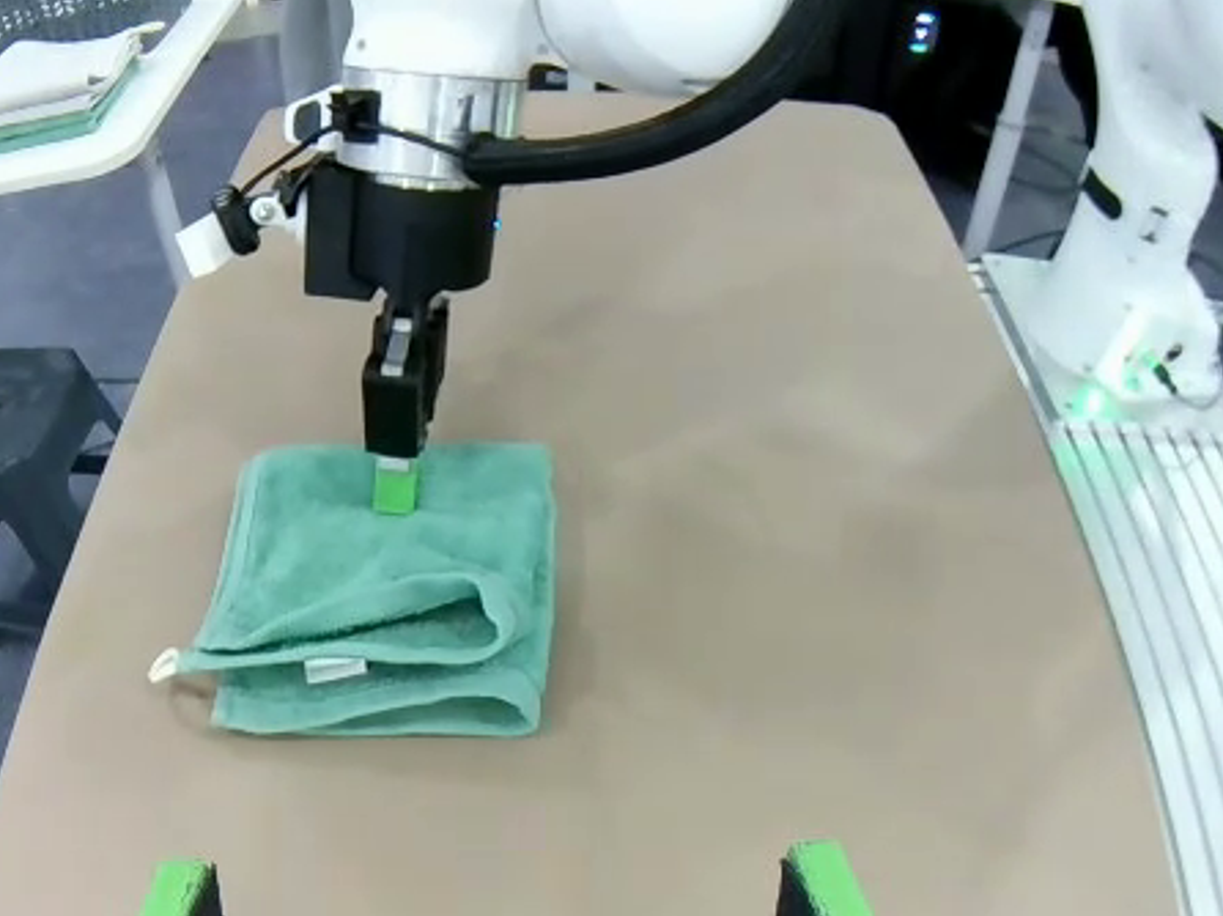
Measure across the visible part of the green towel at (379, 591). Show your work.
True size ≈ 18.0 cm
Endpoints: (218, 591), (552, 591)
Size in the image = 552 − 218 = 334 px
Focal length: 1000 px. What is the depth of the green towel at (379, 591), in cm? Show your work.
Depth = focal length × true size / size in the image = 1000 × 18.0 / 334 = 53.9 cm
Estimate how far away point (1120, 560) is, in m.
0.684
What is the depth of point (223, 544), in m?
0.553
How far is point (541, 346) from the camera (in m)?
0.633
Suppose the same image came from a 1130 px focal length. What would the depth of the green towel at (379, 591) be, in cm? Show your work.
Depth = focal length × true size / size in the image = 1130 × 18.0 / 334 = 60.9 cm
